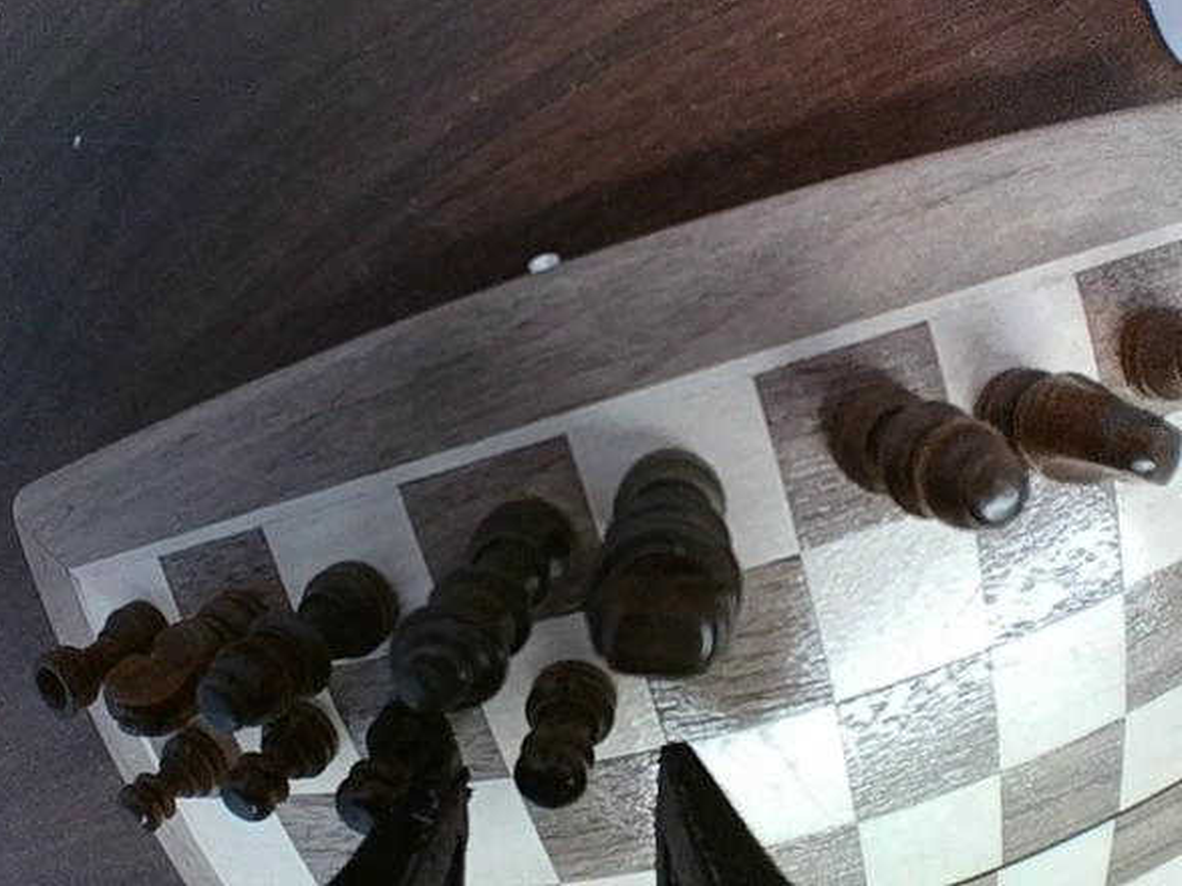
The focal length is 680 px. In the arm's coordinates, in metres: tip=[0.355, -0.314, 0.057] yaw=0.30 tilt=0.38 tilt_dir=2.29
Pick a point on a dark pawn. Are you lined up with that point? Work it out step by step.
Dark pawn: pixel (347, 613)
Spot straight below the gripper: (563, 773)
Offset right in the picture ≈ -0.037 m
Offset up in the picture ≈ 0.021 m
Picture right, in the arm's axes = (cos(yaw), sin(yaw)) = (cos(0.30), sin(0.30)) = (0.955, 0.296)
Picture up, in the arm's axes = (-sin(yaw), cos(yaw)) = (-0.296, 0.955)
Move = offset right × picture right + offset up × picture up = -0.037 × (0.955, 0.296) + 0.021 × (-0.296, 0.955) = (-0.042, 0.009) m
Goal = tip + move = (0.355, -0.314) + (-0.042, 0.009) = (0.313, -0.305) m
Length of the move = √((-0.042)² + 0.009²) = 0.043 m
Lined up (within 0.02 m)? 0.043 ≥ 0.02, so no
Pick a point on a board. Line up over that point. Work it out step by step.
Board: pixel (937, 703)
Spot straight below the gripper: (563, 773)
Offset right in the picture ≈ 0.065 m
Offset up in the picture ≈ 0.002 m
Picture right, in the arm's axes = (cos(yaw), sin(yaw)) = (cos(0.30), sin(0.30)) = (0.955, 0.296)
Picture up, in the arm's axes = (-sin(yaw), cos(yaw)) = (-0.296, 0.955)
Move = offset right × picture right + offset up × picture up = 0.065 × (0.955, 0.296) + 0.002 × (-0.296, 0.955) = (0.061, 0.021) m
Goal = tip + move = (0.355, -0.314) + (0.061, 0.021) = (0.416, -0.293) m
Length of the move = √(0.061² + 0.021²) = 0.065 m
Lined up before the move (within 0.02 m)? 0.065 ≥ 0.02, so no
